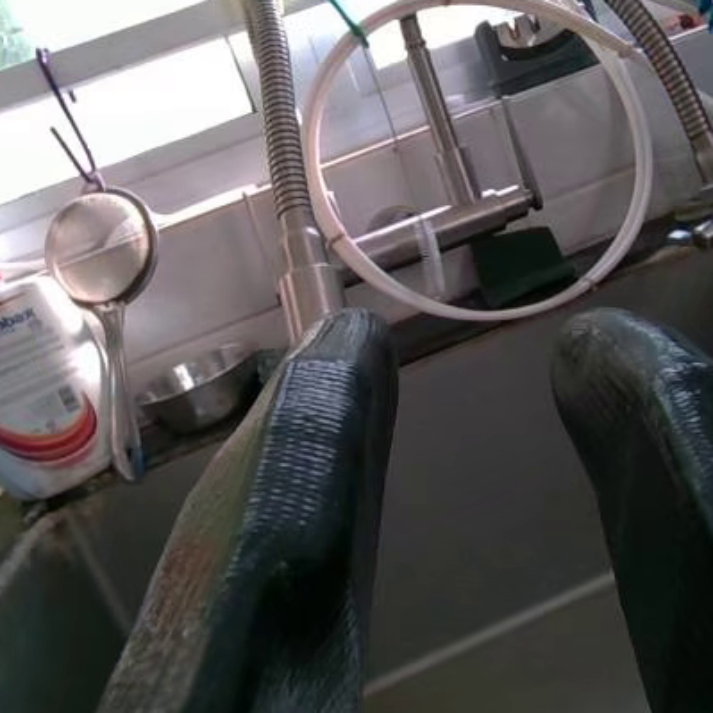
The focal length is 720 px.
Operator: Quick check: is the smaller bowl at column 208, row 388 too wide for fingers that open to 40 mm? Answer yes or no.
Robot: Yes
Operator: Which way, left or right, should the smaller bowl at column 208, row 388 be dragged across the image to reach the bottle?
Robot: left
